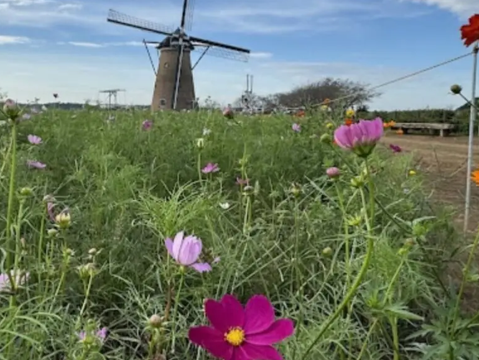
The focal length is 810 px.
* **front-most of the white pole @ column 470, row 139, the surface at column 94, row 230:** The surface at column 94, row 230
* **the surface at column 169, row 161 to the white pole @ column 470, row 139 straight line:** 1.39 metres
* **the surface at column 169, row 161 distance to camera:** 3.82 metres
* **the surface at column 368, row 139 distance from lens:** 2.13 metres
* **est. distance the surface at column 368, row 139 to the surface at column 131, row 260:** 1.07 metres
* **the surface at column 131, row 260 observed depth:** 2.84 metres
